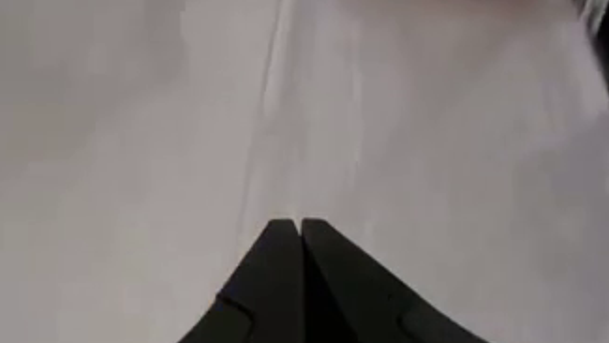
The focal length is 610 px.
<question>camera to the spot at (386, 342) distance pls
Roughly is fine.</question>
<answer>I'd say 7 cm.</answer>
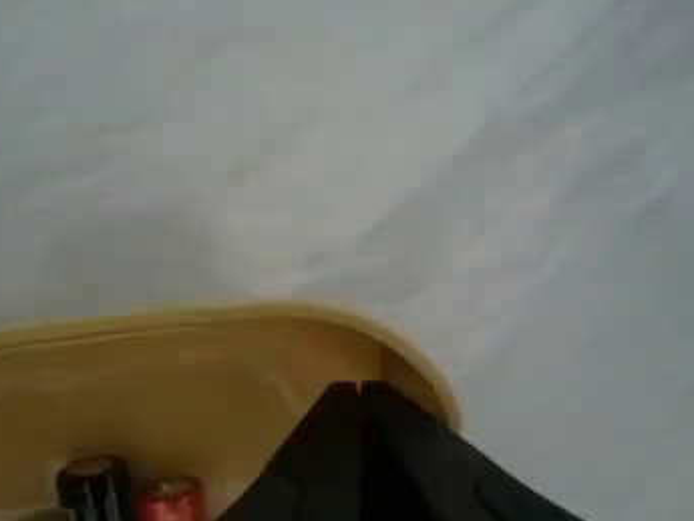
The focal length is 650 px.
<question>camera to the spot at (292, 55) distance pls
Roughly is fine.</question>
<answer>I'd say 16 cm.</answer>
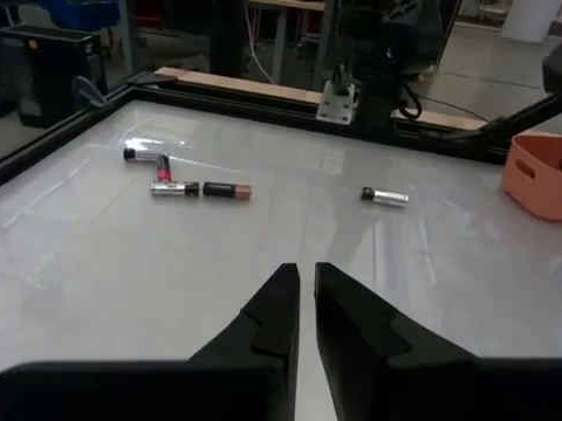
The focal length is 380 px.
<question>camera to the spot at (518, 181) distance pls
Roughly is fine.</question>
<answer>I'd say 44 cm.</answer>
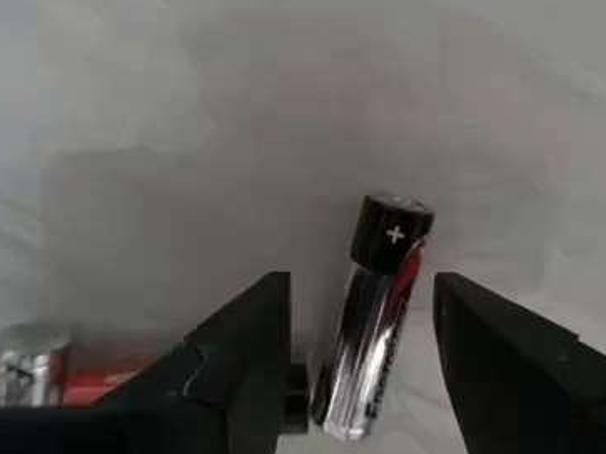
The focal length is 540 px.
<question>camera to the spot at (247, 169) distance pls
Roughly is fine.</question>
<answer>I'd say 12 cm.</answer>
